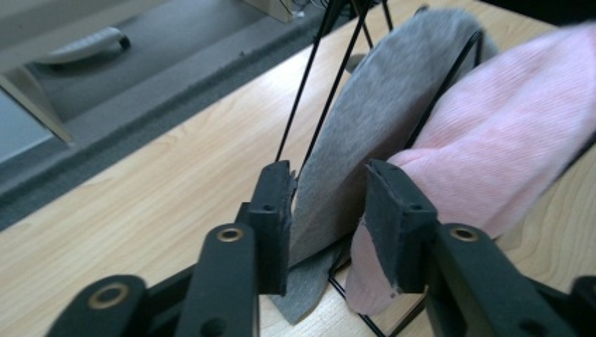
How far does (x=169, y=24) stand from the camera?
1.643m

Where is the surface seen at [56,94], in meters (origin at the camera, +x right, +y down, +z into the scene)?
(-1.087, -0.331, 1.364)

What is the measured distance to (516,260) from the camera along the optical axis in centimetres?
24.9

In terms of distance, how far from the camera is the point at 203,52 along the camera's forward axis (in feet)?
4.805

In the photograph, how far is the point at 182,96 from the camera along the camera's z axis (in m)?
1.294

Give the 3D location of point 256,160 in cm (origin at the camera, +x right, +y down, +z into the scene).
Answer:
(-4.4, -0.8, 33.0)

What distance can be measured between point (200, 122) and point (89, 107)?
122.6 cm

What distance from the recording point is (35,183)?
1.083 m

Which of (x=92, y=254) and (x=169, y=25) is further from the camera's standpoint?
(x=169, y=25)

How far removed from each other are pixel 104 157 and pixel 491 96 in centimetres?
128.5

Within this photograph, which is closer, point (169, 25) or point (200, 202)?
point (200, 202)

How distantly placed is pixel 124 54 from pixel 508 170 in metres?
1.787

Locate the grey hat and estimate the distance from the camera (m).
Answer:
[380,132], 0.164 m

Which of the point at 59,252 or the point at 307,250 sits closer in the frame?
the point at 307,250

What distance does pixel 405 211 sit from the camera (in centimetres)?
7.3

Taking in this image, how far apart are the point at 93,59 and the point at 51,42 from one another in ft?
1.858

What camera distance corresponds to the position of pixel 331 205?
0.187m

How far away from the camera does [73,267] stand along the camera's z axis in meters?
0.275
